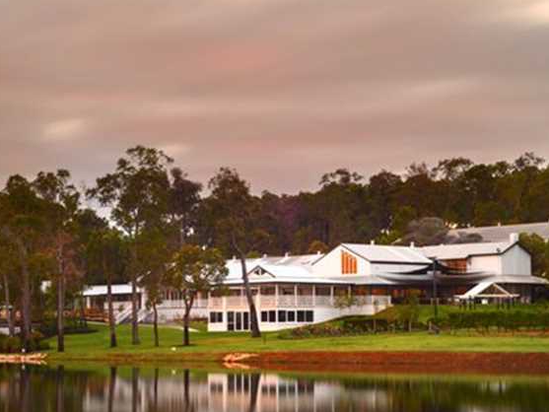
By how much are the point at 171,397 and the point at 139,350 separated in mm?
31444

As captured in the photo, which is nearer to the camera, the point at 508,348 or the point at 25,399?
the point at 25,399

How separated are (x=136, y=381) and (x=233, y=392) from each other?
822cm

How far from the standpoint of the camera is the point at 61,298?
79.6 metres

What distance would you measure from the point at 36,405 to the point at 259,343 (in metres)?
33.9

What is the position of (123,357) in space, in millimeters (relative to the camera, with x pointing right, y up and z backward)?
(-10378, -10417, -74503)

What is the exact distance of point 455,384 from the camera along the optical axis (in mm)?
49759

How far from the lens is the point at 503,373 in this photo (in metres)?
56.1

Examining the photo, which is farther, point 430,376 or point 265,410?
point 430,376

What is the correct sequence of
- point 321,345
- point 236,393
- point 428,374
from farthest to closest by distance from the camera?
point 321,345, point 428,374, point 236,393

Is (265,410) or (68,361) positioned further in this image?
(68,361)

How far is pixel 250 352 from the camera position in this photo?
69.7m

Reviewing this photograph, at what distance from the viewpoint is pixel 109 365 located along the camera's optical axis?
71.7 meters

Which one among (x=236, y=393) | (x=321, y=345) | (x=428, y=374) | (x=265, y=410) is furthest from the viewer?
(x=321, y=345)

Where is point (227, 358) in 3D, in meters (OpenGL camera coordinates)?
(-3.02, -9.72, -69.05)

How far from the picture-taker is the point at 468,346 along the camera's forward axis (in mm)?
62691

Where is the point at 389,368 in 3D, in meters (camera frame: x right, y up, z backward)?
(6.55, -9.22, -61.47)

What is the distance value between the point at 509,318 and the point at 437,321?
22.2ft

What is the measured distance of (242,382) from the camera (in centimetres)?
5446

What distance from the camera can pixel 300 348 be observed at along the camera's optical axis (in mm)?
68924

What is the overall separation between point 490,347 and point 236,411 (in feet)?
84.8

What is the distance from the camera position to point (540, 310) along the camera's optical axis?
227ft

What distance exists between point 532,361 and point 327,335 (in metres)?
23.8
